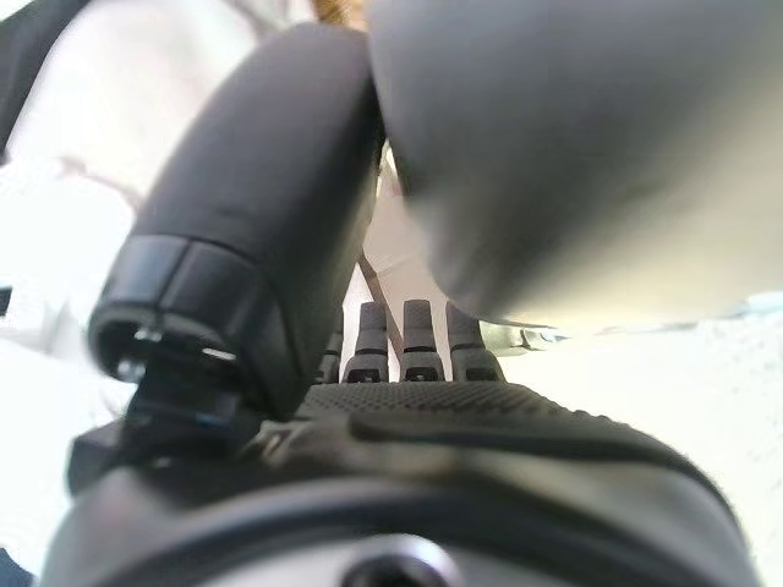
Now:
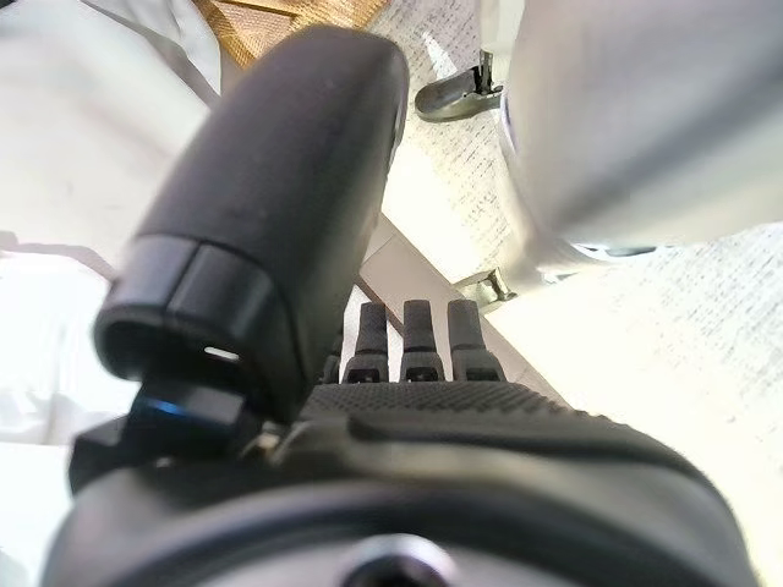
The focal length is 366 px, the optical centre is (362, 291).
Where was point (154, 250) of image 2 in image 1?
on the gripper
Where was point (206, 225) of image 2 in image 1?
on the gripper
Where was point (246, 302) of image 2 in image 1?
on the gripper
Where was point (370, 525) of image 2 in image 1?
on the gripper
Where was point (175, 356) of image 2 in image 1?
on the gripper
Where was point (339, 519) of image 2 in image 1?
on the gripper
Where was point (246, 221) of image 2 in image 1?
on the gripper
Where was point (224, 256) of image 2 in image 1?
on the gripper
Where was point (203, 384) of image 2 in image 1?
on the gripper
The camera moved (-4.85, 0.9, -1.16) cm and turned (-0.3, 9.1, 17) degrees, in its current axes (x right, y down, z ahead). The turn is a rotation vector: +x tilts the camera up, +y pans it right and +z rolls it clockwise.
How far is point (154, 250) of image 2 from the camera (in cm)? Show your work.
Same point in image 1: it moves with the camera, so can't triangulate
Depth by eye ≈ 5.2 cm
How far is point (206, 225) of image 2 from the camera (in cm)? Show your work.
Same point in image 1: it moves with the camera, so can't triangulate
Depth by eye ≈ 5.3 cm
